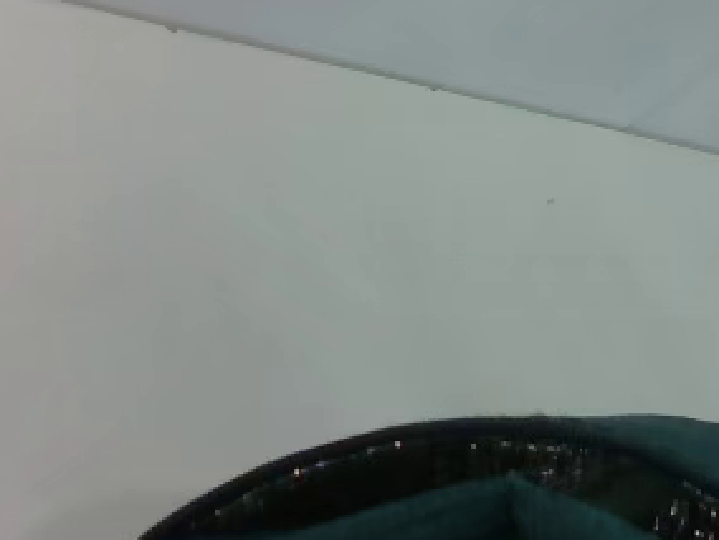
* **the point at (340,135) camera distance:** 21.1 inches.
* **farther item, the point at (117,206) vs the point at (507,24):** The point at (507,24).
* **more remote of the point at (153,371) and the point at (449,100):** The point at (449,100).
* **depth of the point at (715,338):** 25.9 inches.
